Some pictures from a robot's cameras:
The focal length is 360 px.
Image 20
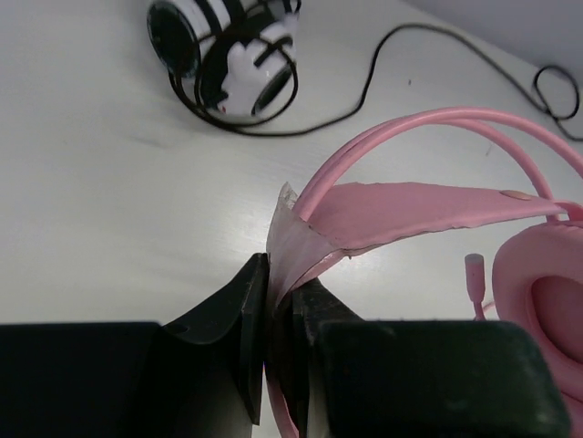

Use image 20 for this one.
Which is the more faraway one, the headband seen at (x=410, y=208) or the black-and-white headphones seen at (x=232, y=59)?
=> the black-and-white headphones
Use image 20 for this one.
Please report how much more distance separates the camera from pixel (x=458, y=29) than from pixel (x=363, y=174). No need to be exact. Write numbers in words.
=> eleven centimetres
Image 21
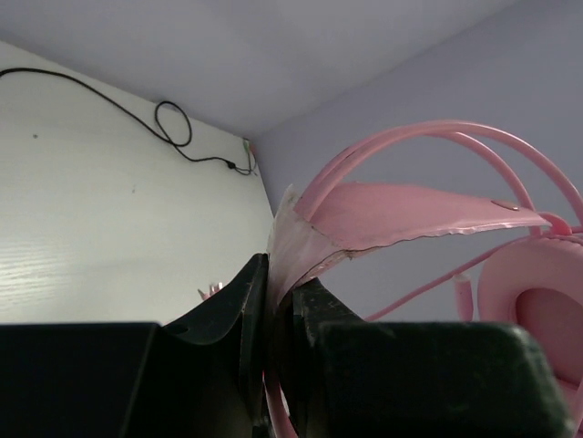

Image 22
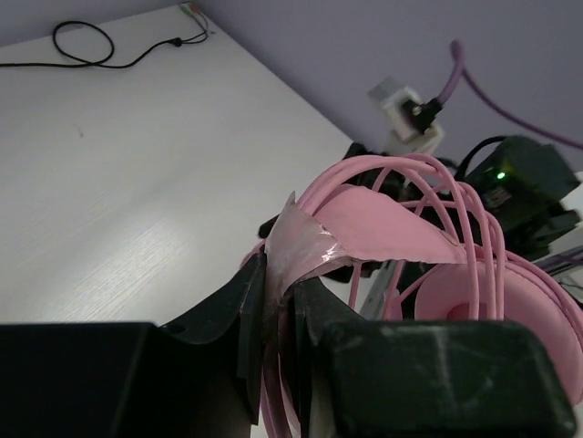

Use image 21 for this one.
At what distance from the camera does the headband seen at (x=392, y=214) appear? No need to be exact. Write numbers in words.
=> fourteen centimetres
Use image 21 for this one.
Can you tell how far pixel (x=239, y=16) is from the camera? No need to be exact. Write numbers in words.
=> fifty-six centimetres
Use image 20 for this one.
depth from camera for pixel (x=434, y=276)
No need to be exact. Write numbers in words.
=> forty-two centimetres
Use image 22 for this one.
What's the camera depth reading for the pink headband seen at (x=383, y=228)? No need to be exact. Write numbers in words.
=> fifteen centimetres
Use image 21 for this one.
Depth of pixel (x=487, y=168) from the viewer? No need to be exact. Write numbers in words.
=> seventy-seven centimetres
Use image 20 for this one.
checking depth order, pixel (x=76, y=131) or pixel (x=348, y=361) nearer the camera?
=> pixel (x=348, y=361)
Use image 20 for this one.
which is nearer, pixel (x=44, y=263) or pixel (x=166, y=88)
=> pixel (x=44, y=263)
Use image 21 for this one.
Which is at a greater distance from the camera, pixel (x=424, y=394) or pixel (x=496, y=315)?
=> pixel (x=496, y=315)
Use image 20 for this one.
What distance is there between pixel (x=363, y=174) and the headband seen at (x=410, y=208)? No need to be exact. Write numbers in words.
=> twenty-eight centimetres
